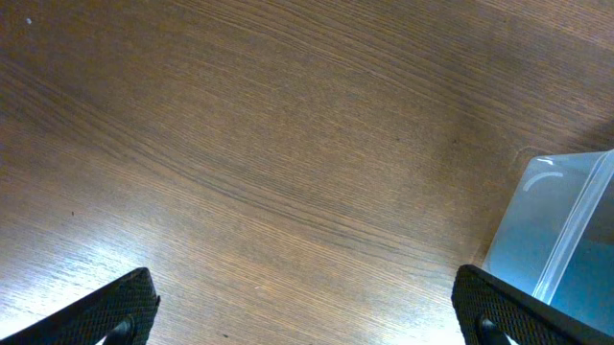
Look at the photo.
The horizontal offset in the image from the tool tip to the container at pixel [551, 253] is 0.165 meters to the right.
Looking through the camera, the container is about 0.207 meters away.
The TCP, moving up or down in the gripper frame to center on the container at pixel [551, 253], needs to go 0.068 meters down.
